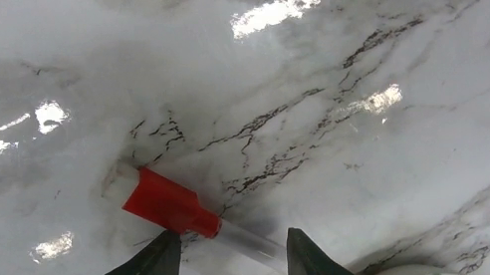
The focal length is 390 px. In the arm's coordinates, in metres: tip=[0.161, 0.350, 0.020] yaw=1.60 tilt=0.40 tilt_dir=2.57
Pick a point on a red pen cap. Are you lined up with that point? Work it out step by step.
Red pen cap: pixel (171, 205)
Where the gripper would land: (229, 226)
Gap right in the picture ~ -0.021 m
Gap up in the picture ~ 0.019 m
Picture right, in the arm's axes = (cos(yaw), sin(yaw)) = (cos(1.60), sin(1.60)) = (-0.029, 1.000)
Picture up, in the arm's axes = (-sin(yaw), cos(yaw)) = (-1.000, -0.029)
Move = gap right * picture right + gap up * picture up = -0.021 * (-0.029, 1.000) + 0.019 * (-1.000, -0.029) = (-0.018, -0.022) m
Goal = tip + move = (0.161, 0.350) + (-0.018, -0.022) = (0.143, 0.328) m
Distance to move = sqrt((-0.018)**2 + (-0.022)**2) = 0.028 m
Lined up (within 0.02 m)? 0.028 >= 0.02, so no
